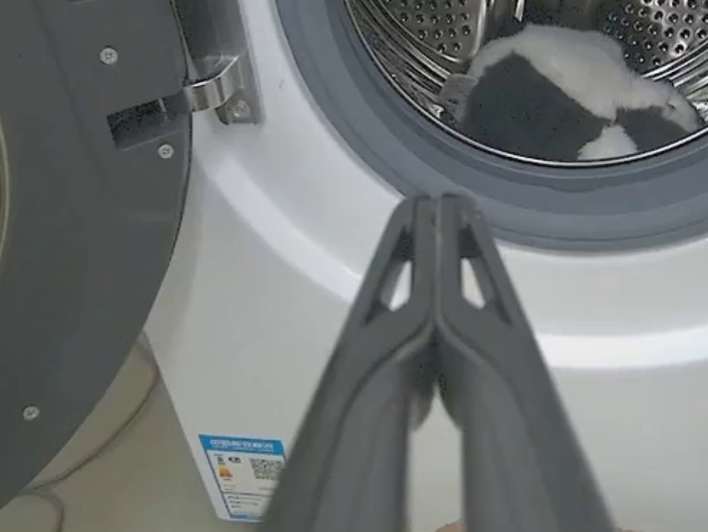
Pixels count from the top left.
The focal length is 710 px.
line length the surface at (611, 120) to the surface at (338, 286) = 27 cm
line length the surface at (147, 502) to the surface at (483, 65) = 52 cm
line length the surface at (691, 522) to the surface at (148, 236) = 45 cm
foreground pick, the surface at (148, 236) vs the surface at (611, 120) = the surface at (148, 236)
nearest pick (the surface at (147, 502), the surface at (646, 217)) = the surface at (646, 217)
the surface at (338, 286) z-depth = 47 cm
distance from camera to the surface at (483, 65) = 56 cm
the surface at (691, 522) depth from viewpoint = 54 cm
